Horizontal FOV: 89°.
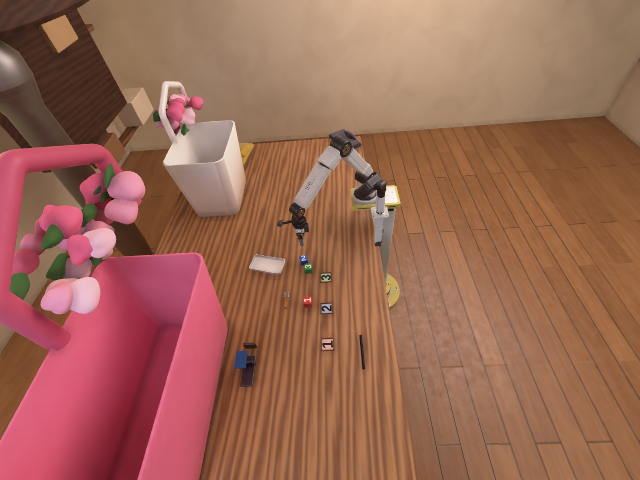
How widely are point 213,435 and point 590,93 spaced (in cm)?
491.9

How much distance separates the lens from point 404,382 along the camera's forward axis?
2.139 metres

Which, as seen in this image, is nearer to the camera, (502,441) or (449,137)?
(502,441)

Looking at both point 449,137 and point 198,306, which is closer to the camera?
point 198,306

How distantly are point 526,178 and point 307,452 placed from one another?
332.8 cm

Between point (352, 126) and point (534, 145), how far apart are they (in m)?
2.062

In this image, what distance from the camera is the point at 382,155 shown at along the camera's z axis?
3.778m

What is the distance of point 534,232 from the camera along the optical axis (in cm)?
286.6

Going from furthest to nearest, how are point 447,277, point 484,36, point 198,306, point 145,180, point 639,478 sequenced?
point 145,180
point 484,36
point 447,277
point 639,478
point 198,306

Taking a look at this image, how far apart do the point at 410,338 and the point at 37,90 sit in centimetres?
269.1

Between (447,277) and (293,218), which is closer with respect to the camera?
(293,218)

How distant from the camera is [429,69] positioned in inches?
138.85

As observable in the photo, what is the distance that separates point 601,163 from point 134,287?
431.5 cm

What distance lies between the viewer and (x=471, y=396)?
2054 millimetres

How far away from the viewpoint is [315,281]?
5.552 feet

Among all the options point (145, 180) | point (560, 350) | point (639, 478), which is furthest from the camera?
point (145, 180)

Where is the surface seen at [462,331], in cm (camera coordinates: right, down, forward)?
(101.4, 65.1, 233.3)

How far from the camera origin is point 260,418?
1290 millimetres

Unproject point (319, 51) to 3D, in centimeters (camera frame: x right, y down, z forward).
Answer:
(-0.5, -194.5, 338.4)

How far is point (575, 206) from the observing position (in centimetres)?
302.7

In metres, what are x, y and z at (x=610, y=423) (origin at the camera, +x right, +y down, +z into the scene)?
(1.685, 1.065, 1.903)

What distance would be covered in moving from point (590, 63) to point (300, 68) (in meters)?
3.091

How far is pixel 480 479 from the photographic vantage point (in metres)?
1.782
